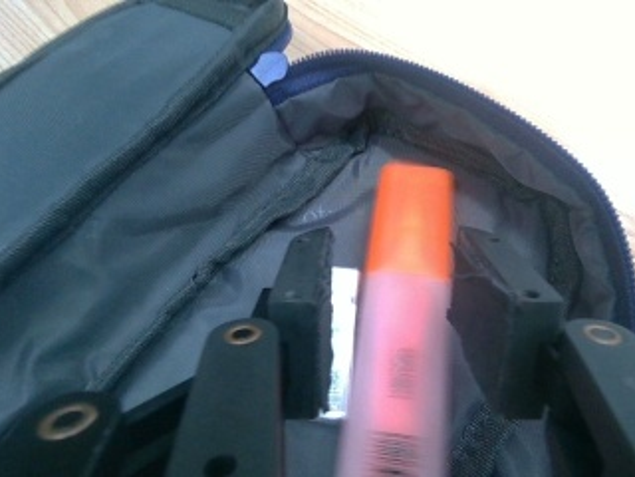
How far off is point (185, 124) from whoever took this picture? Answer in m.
Looks like 0.14 m.
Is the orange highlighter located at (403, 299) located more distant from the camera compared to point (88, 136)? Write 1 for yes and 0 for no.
0
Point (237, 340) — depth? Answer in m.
Somewhere near 0.07 m.
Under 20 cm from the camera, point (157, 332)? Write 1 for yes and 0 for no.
1
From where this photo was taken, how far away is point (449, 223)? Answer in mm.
It's roughly 111 mm from the lens.
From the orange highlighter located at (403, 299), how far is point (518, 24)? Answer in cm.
Approximately 18 cm.
